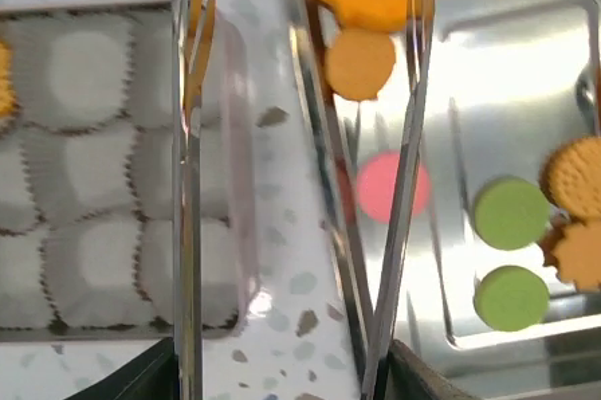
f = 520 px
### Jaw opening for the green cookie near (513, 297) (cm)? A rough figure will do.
Just about 5 cm.

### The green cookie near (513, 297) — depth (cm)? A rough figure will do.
It's roughly 33 cm from the lens.

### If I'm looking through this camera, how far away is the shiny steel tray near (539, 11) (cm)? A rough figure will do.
Close to 30 cm.

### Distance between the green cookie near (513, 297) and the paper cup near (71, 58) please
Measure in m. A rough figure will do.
I get 0.31 m.

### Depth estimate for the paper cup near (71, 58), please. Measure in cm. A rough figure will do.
Approximately 31 cm.

